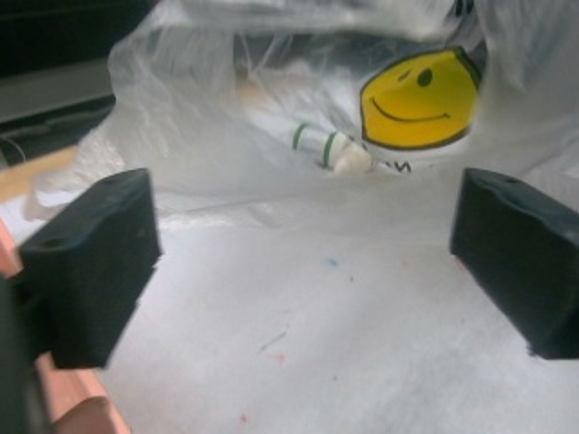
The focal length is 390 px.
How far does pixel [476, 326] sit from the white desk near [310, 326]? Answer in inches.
4.6 in
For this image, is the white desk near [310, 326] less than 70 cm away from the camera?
yes
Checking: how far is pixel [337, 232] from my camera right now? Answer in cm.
34.5 cm
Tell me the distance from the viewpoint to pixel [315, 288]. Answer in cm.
29.7 cm
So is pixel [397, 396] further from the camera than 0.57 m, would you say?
no
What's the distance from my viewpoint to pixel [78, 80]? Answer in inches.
60.9 in
